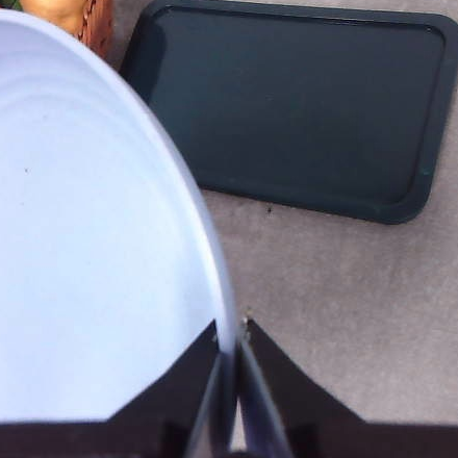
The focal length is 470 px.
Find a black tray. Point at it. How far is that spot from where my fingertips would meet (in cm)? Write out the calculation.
Where the fingertips would meet: at (235, 353), depth ≈ 12.3 cm
Black tray: at (310, 107), depth ≈ 35.9 cm
Ahead = object depth - fingertip depth = 35.9 - 12.3 = 23.6 cm
Right of the fingertips ≈ 5.9 cm
Down from the fingertips ≈ -13.2 cm
Total distance = √(ahead² + right² + down²) = √(23.6² + 5.9² + (-13.2)²) = 27.7 cm
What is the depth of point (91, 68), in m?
0.128
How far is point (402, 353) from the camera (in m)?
0.305
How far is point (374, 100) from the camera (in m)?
0.347
